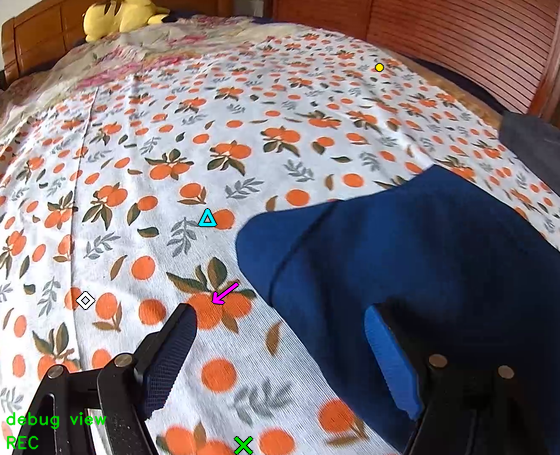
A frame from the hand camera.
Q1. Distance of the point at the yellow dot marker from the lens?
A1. About 450mm

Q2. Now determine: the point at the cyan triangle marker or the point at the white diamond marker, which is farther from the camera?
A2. The point at the cyan triangle marker

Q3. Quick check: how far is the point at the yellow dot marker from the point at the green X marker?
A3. About 616mm

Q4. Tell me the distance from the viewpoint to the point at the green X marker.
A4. About 98mm

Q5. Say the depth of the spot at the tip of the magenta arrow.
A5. About 155mm

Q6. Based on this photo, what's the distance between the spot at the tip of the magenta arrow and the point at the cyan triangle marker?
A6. About 72mm

